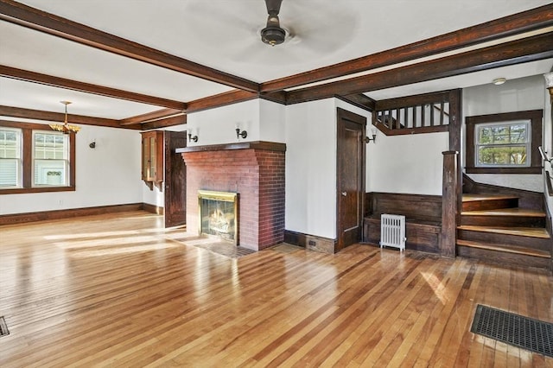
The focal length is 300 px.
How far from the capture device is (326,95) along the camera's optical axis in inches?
187

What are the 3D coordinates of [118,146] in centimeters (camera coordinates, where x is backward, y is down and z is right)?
(-884, -110, -461)

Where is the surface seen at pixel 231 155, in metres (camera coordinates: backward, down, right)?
(-5.29, -0.49, -0.79)

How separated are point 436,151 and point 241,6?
13.8 ft

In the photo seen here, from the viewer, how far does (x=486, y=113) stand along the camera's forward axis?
5.81 m

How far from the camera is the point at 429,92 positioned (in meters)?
4.94

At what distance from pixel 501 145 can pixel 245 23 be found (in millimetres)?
5417

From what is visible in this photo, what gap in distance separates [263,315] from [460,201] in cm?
374

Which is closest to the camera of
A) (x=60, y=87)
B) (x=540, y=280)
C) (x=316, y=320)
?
(x=316, y=320)

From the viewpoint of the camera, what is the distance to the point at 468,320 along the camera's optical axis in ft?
8.82

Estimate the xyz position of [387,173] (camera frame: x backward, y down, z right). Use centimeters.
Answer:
(-583, -21, 214)

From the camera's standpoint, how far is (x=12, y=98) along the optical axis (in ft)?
19.7

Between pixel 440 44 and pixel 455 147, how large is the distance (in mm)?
2051

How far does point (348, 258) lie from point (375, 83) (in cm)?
255

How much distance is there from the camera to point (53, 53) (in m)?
3.58

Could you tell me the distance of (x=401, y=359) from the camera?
2148 millimetres

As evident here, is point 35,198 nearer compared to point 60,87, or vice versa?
point 60,87

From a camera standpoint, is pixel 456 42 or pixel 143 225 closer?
pixel 456 42

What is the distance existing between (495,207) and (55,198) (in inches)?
385

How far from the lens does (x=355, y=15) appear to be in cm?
263

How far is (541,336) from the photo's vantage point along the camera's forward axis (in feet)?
7.98

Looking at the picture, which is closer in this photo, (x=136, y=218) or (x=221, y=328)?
(x=221, y=328)

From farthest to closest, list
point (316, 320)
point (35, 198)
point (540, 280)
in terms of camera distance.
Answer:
point (35, 198) → point (540, 280) → point (316, 320)
